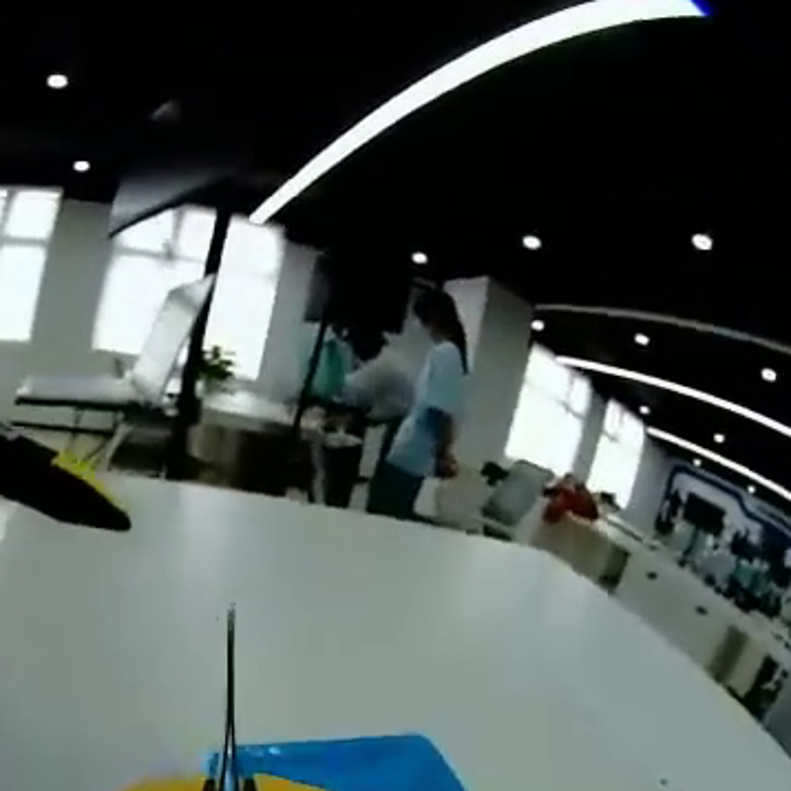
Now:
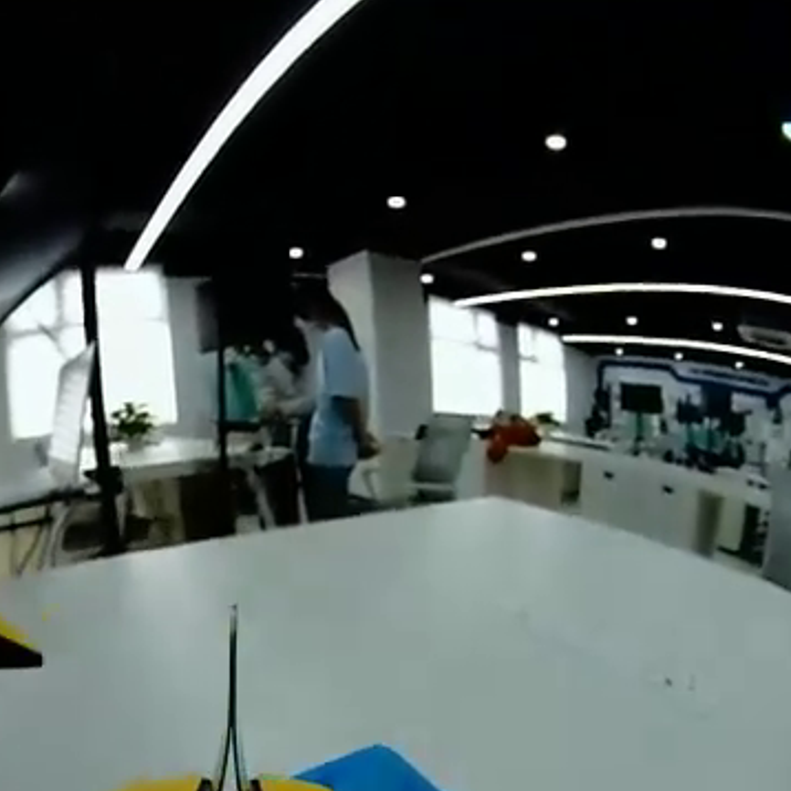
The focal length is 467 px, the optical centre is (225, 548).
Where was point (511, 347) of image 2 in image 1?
[597, 420]
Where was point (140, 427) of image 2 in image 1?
[220, 373]
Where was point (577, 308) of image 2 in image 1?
[671, 405]
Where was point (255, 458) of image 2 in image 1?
[326, 438]
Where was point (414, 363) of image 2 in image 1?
[500, 400]
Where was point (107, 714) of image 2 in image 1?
[137, 629]
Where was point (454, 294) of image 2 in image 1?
[559, 350]
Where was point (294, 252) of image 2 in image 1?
[418, 257]
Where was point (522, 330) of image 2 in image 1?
[612, 407]
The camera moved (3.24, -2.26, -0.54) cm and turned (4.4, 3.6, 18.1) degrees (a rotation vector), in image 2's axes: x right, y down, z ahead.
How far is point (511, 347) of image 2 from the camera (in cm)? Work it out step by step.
Same point in image 1: (597, 420)
Lens distortion: too large to triangulate
Depth ~ 485.8 cm
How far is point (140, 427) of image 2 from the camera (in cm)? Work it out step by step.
Same point in image 1: (220, 373)
Lens distortion: too large to triangulate
Depth ~ 299.3 cm
